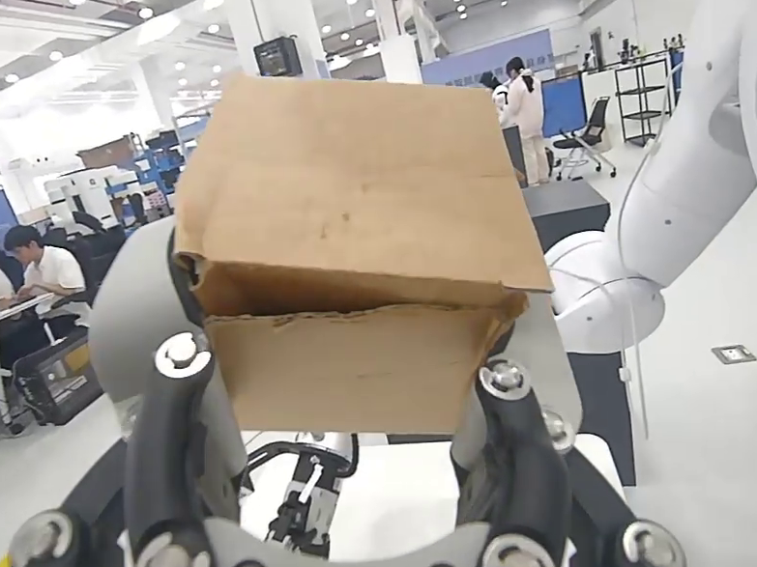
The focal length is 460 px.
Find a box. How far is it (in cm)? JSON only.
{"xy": [358, 240], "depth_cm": 10.1}
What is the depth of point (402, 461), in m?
0.793
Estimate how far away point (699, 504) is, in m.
1.272
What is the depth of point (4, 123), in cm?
595.1
